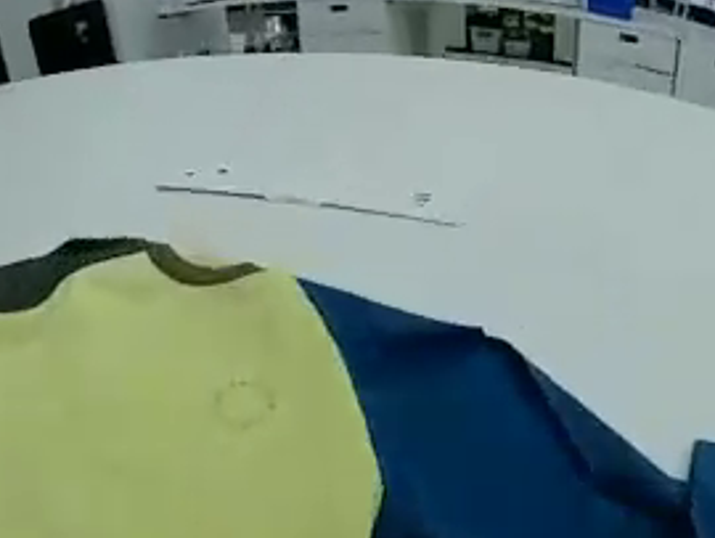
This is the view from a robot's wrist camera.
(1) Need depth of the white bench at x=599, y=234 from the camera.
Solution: 42.6 centimeters
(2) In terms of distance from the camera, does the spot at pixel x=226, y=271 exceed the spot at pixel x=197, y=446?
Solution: Yes
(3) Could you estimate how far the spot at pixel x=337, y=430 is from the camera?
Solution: 25.7 centimeters
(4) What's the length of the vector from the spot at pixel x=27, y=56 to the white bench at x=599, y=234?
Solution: 325.1 centimeters
